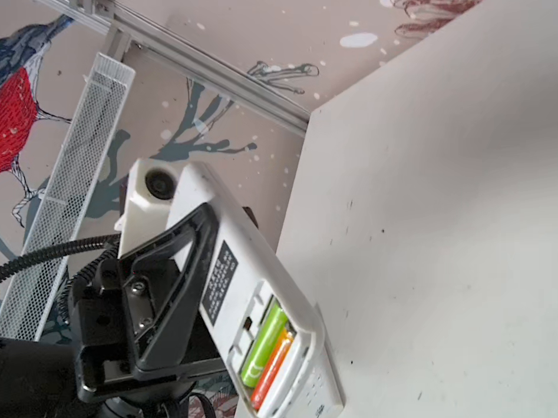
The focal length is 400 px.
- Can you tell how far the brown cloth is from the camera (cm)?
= Not visible.
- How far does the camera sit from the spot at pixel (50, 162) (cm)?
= 71.9
